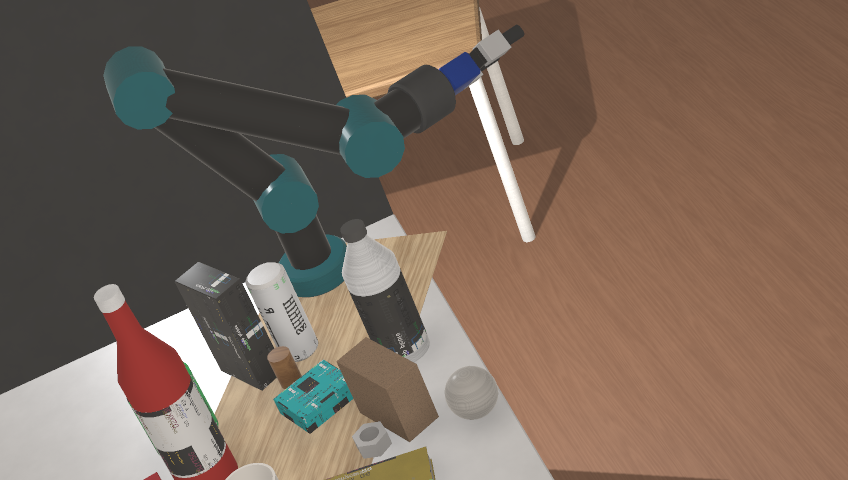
- Range to the spot at (285,179) in feet? Format: JSON
- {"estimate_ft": 6.7}
- In this picture, how far from the camera is the ball at (471,392) in feet? Format: JSON
- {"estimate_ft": 5.8}
- Quick check: how far is the can at (281,310) from the box at (388,388) in feet? Format: JSON
- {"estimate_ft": 0.8}
- For this image, determine the depth of the spot at (318,411). [feet] Format: JSON
- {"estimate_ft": 6.2}
- How far does the camera sit from the bottle at (165,397) in feet? Format: JSON
- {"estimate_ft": 5.8}
- Depth of the box at (388,388) from the viewer in feet? Format: JSON
- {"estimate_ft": 5.8}
- What's the as-the-crow-flies distance from the spot at (286,248) to the ball at (471,392) in feet? Format: JSON
- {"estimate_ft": 1.4}
